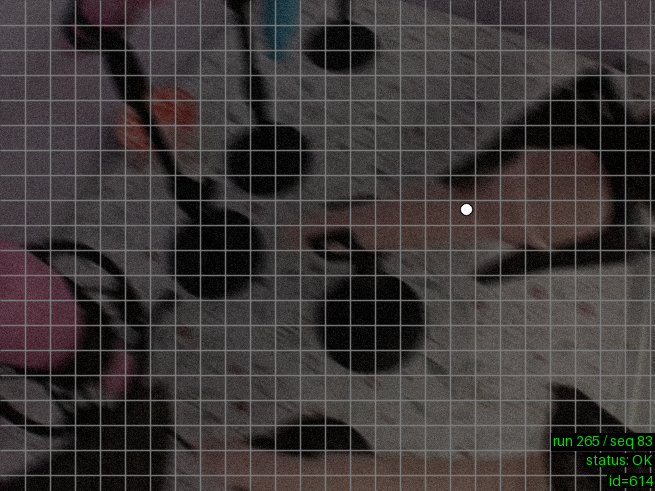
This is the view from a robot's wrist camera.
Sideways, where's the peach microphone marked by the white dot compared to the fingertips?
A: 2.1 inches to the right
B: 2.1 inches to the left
A

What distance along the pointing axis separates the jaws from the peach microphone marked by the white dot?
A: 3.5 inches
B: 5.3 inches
B

